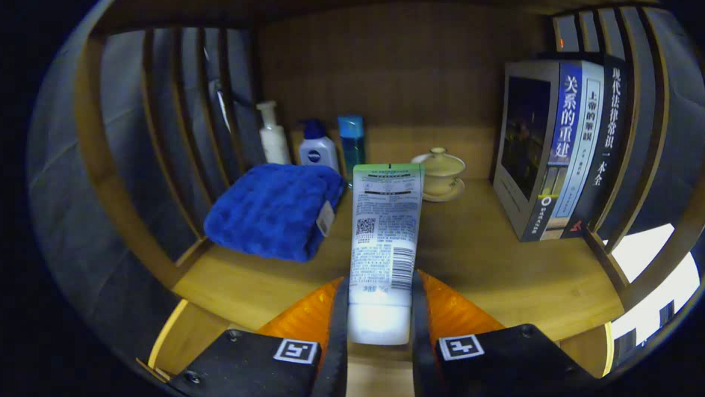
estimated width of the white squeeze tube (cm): 3
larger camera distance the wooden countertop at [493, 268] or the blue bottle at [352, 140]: blue bottle
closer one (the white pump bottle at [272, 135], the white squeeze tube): white squeeze tube
